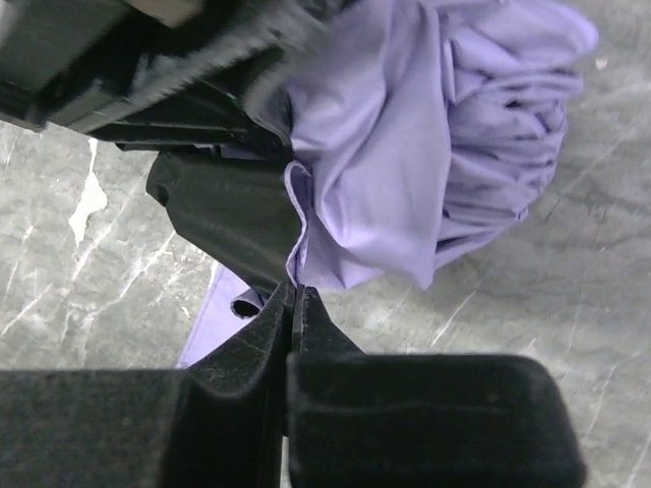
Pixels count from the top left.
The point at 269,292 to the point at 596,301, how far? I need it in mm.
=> 136 mm.
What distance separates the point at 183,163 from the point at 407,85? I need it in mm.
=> 90 mm.
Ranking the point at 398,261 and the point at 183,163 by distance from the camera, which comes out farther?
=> The point at 183,163.
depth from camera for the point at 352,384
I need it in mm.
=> 33 mm.
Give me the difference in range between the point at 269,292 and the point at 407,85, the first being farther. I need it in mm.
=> 40 mm.
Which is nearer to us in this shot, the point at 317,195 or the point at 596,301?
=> The point at 317,195.
